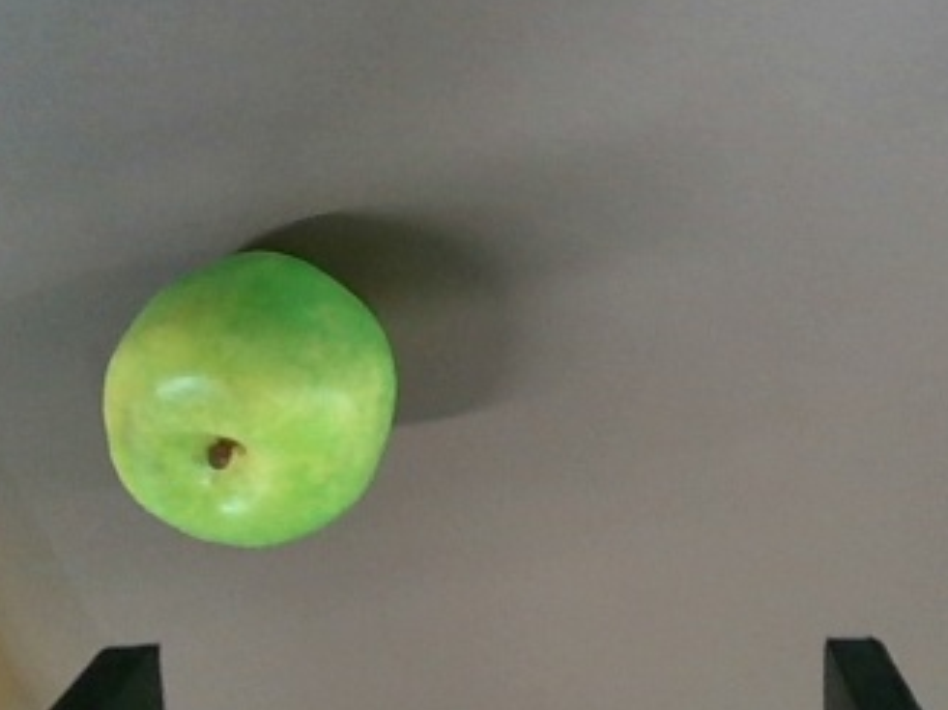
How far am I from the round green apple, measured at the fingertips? 15.0 centimeters
